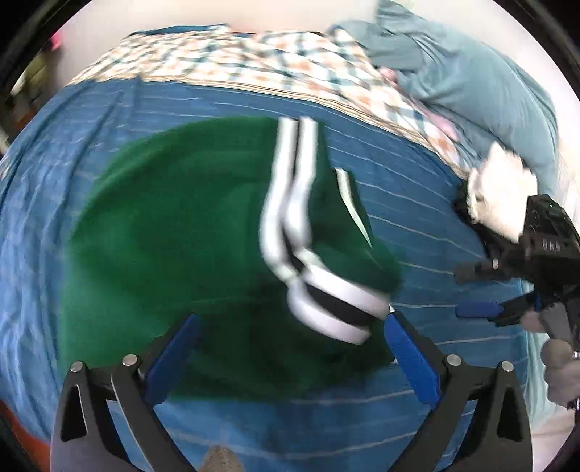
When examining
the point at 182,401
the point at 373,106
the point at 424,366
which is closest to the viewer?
the point at 424,366

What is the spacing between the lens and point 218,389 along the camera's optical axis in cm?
16.6

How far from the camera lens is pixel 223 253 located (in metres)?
0.209

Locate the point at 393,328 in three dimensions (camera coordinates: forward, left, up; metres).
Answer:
(0.101, -0.052, -0.042)

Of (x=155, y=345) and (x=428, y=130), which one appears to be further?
(x=428, y=130)

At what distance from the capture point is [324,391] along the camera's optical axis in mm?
187

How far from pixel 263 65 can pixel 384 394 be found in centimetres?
66.8

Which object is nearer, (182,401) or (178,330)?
(178,330)

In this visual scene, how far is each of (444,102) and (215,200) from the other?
667 millimetres

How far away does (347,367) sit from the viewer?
0.655 ft

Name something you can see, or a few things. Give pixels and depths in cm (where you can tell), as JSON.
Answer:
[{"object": "white-and-black ribbed cuff", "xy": [337, 309]}, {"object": "blue striped bedsheet", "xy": [417, 203]}, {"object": "checked blanket", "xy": [254, 62], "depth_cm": 41.8}, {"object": "green garment", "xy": [174, 232]}, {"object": "grey-blue duvet", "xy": [471, 84]}]

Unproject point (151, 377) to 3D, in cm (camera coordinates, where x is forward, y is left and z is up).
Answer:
(5.7, 4.9, -4.6)

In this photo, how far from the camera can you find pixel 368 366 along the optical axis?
20.6cm

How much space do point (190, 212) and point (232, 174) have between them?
62mm

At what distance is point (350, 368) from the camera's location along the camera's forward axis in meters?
0.200

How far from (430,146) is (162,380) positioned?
63.2 centimetres

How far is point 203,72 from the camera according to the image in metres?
0.369

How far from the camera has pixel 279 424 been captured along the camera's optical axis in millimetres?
163
